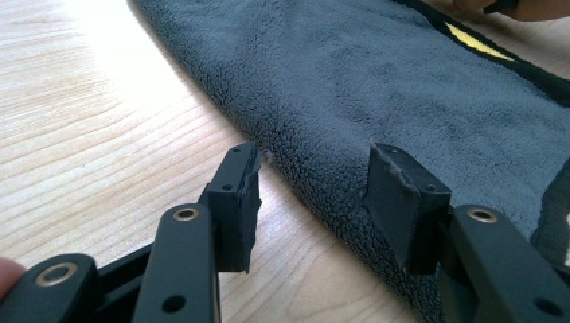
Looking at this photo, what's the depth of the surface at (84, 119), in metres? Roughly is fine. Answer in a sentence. The surface at (84, 119) has a depth from the camera of 0.14 metres.
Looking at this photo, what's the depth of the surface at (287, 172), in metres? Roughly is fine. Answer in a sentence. The surface at (287, 172) has a depth from the camera of 0.12 metres.
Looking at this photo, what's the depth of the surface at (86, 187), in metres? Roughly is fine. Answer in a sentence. The surface at (86, 187) has a depth from the camera of 0.12 metres.
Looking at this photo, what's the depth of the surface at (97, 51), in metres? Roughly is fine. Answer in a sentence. The surface at (97, 51) has a depth from the camera of 0.17 metres.
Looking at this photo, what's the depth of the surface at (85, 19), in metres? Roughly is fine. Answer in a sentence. The surface at (85, 19) has a depth from the camera of 0.19 metres.
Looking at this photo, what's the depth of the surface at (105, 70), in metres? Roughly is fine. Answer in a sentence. The surface at (105, 70) has a depth from the camera of 0.16 metres.
